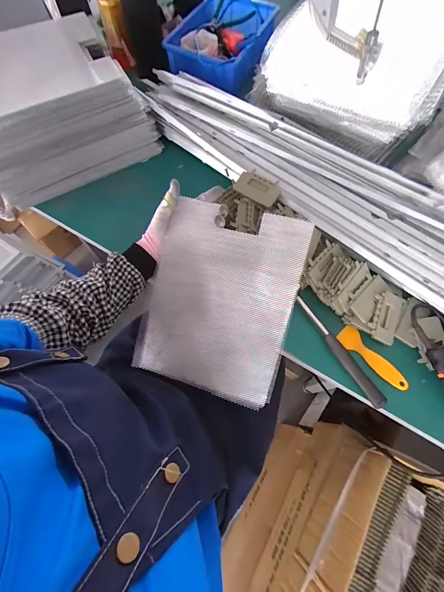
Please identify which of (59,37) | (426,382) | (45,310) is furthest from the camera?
(59,37)

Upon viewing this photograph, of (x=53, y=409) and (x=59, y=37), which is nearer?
(x=53, y=409)

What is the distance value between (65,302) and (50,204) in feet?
0.999

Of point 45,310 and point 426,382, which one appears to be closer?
point 45,310

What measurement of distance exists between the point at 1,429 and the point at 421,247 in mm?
603

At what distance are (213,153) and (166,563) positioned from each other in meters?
0.641

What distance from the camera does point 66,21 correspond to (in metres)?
0.628

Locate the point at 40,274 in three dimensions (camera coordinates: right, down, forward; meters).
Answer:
(-0.465, -0.056, 0.719)

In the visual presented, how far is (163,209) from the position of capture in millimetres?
500

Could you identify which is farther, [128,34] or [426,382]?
[128,34]

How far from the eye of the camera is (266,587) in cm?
65.9

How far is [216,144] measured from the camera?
601 millimetres

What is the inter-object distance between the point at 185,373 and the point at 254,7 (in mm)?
1085

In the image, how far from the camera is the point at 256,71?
26.58 inches

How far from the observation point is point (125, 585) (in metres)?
0.177

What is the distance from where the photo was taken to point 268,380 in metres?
0.501

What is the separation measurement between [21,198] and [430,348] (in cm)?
80.3

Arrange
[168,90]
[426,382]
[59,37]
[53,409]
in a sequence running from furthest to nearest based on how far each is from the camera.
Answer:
[168,90]
[59,37]
[426,382]
[53,409]

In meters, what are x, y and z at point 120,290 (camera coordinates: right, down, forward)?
(-0.176, -0.010, 0.489)

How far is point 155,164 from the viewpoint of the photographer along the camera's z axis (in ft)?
2.221

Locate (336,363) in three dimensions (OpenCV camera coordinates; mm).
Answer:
(199, 118, 490)

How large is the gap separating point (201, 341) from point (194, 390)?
0.294ft

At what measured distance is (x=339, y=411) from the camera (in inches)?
42.31
